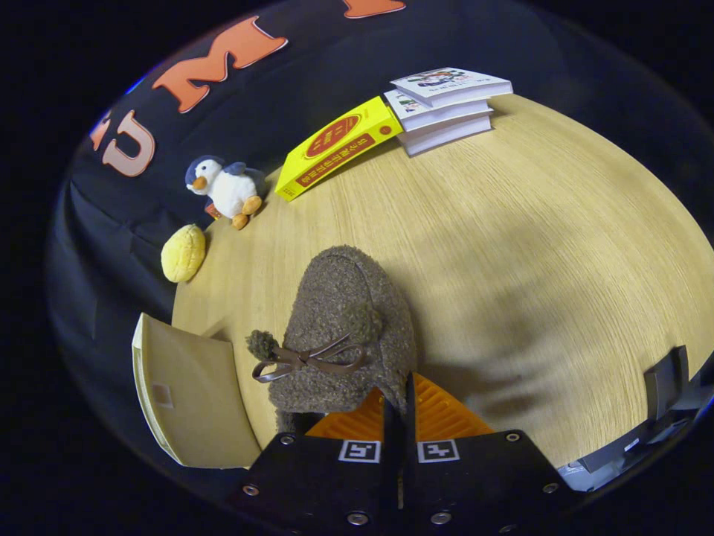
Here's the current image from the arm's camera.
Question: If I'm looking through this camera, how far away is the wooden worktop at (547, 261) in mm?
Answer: Approx. 174 millimetres.

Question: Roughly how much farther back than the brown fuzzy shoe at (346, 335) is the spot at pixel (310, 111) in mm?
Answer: Approx. 370 millimetres.

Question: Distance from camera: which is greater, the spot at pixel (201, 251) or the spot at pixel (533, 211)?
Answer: The spot at pixel (201, 251).

